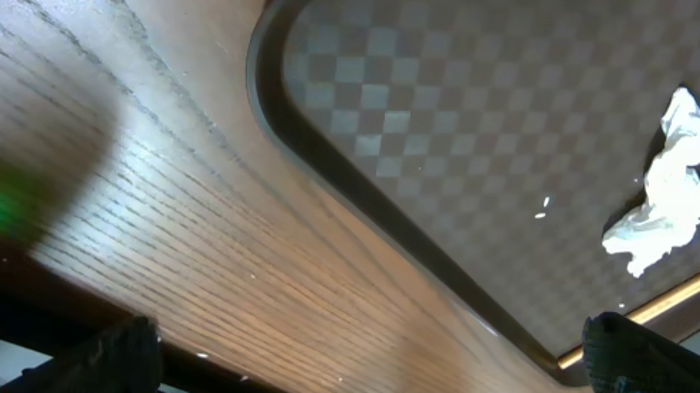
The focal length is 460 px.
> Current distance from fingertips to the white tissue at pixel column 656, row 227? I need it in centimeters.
26.6 cm.
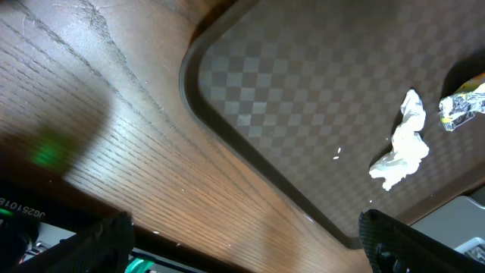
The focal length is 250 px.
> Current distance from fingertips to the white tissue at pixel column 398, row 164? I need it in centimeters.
26.6 cm.
